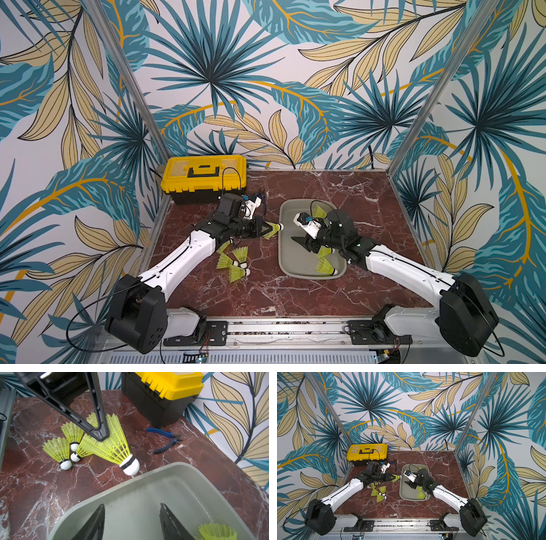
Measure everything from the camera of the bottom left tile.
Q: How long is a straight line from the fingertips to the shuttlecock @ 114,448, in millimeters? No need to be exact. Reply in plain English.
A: The fingertips are 72 millimeters from the shuttlecock @ 114,448.
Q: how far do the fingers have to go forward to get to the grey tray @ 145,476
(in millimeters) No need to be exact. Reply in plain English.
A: Approx. 115 millimeters.
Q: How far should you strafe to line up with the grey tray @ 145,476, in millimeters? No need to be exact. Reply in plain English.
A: My estimate is 30 millimeters right.
